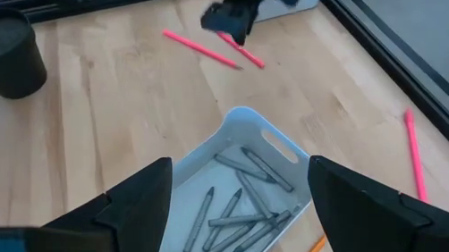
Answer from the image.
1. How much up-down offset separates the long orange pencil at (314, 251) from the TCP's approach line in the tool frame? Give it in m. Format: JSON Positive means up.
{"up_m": -0.208}
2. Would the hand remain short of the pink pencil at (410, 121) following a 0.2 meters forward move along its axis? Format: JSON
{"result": true}
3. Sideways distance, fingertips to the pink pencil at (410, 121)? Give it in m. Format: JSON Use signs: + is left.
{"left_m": -0.291}
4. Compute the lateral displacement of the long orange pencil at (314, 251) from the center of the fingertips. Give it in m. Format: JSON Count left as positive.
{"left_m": -0.110}
